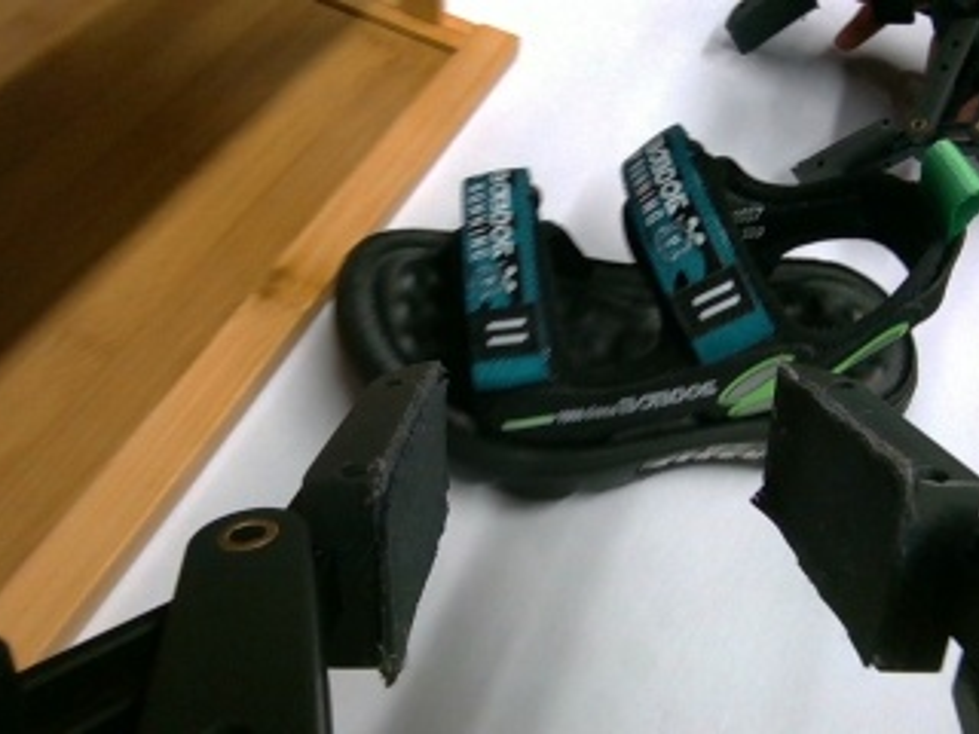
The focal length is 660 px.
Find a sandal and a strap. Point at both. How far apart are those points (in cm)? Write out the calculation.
Sandal: pixel (610, 359), depth ≈ 18.7 cm
Strap: pixel (500, 233), depth ≈ 18.0 cm
Gap in the image plane ≈ 4.6 cm
Depth gap = 18.7 − 18.0 = 0.7 cm
Distance = √(gap in the image plane² + depth gap²) = √(4.6² + 0.7²) = 4.7 cm
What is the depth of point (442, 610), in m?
0.190
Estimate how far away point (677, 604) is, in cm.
19.9
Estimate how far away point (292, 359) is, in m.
0.220
